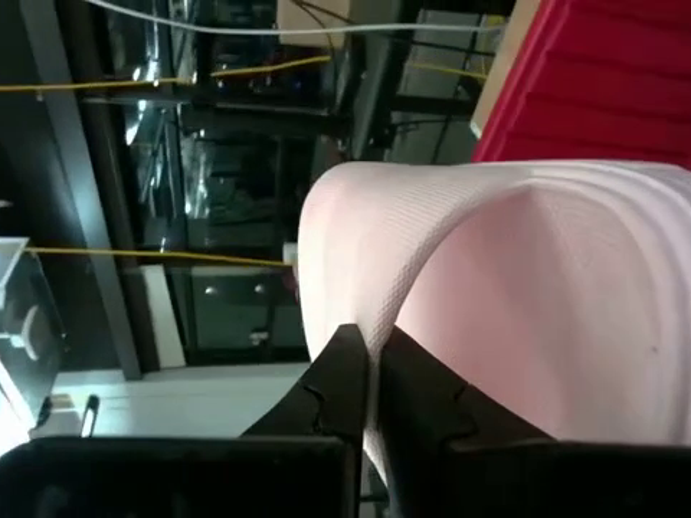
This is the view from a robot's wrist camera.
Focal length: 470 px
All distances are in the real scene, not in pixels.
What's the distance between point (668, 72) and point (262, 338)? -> approximately 459.7cm
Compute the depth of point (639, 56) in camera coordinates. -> approximately 36.0cm
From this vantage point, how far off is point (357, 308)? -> approximately 10.6cm
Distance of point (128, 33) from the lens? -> approximately 284.7cm
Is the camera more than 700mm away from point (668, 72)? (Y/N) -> N
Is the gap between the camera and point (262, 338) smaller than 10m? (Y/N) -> Y
